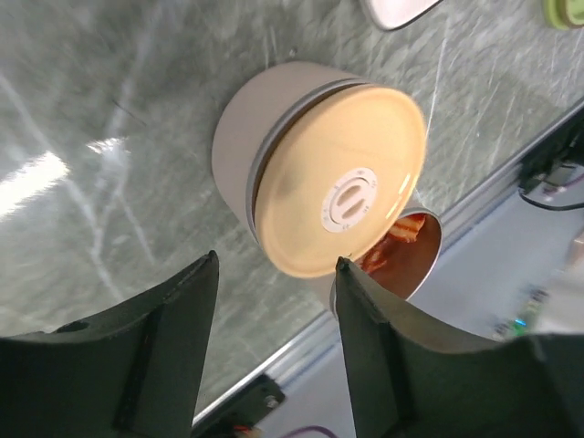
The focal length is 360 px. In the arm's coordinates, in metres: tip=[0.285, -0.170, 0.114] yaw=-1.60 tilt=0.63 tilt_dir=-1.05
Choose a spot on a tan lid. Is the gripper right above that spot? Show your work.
Tan lid: at (339, 178)
Going straight down, the gripper lands at: (194, 171)
Offset right in the image ≈ 0.057 m
Offset up in the image ≈ 0.013 m
Image right, in the arm's axes = (cos(yaw), sin(yaw)) = (cos(-1.60), sin(-1.60)) = (-0.029, -1.000)
Image up, in the arm's axes = (-sin(yaw), cos(yaw)) = (1.000, -0.029)
Move = offset right × image right + offset up × image up = 0.057 × (-0.029, -1.000) + 0.013 × (1.000, -0.029) = (0.011, -0.057) m
New position = tip + move = (0.285, -0.170) + (0.011, -0.057) = (0.296, -0.227) m
Length of the move = √(0.011² + (-0.057)²) = 0.058 m
Lined up (within 0.02 m)? 0.058 ≥ 0.02, so no
